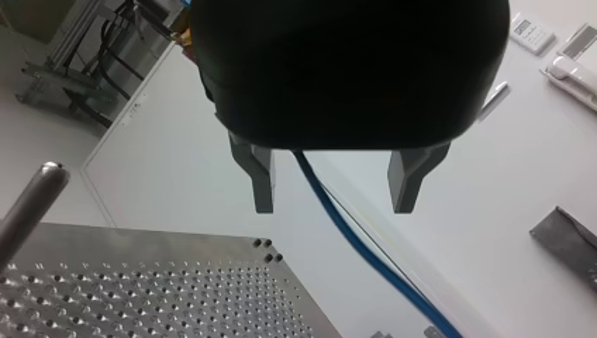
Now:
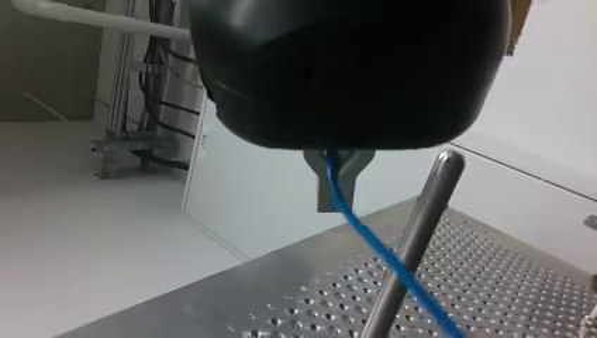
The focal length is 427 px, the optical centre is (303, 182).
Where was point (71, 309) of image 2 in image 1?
out of view
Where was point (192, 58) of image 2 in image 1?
[166, 29]
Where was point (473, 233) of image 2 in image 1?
[283, 292]
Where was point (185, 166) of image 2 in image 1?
[108, 126]
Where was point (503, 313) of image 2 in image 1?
out of view
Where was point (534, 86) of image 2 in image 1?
[440, 193]
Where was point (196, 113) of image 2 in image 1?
[142, 80]
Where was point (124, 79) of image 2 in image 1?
[87, 19]
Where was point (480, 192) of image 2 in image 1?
[350, 265]
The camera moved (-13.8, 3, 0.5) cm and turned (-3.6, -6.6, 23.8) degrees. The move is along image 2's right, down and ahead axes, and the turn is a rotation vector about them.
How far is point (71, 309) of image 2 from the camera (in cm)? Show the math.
Match in image 1: out of view, so can't triangulate
Depth ≈ 112.7 cm
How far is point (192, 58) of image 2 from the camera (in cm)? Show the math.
Match in image 1: (166, 29)
Lens distortion: small
Corrected for the turn = (166, 29) rotated by (3.6, 6.6, -23.8) degrees = (161, 63)
Parallax in x = 161 - 192 = -31 px
Pixels from centre = 161 - 303 = -142 px
Depth = (focal length · move right - pixels from centre · move ahead) / parallax = (427 · (-13.8) - (-142) · 0.5) / (-31) = (-5892.6 - (-71)) / (-31) = -5821.6 / (-31) = 187.8 cm
